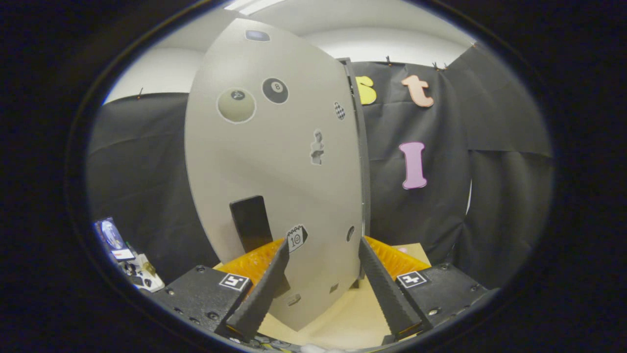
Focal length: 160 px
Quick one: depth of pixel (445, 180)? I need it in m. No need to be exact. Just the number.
0.82
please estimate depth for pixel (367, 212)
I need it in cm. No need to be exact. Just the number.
43
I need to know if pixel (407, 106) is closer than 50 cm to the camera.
No.
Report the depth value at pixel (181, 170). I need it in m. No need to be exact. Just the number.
0.90
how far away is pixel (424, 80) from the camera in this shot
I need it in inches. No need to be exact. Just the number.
28
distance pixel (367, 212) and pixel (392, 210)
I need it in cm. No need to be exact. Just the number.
63
